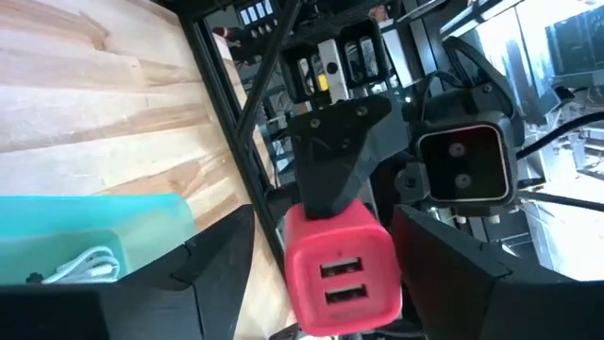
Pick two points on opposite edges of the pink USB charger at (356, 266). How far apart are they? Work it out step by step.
Real size ~ 3.2 cm
Edges: (286, 272), (396, 263)
Size in the image = sqrt((396 - 286)**2 + (272 - 263)**2) = 110 px
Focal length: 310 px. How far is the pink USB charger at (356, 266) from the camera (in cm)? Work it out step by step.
Depth = focal length * real size / size in the image = 310 * 3.2 / 110 = 9.0 cm
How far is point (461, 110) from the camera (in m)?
0.217
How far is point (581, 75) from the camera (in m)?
2.441
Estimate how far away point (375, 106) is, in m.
0.148
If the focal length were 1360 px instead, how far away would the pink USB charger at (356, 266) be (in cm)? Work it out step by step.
Depth = focal length * real size / size in the image = 1360 * 3.2 / 110 = 39.6 cm
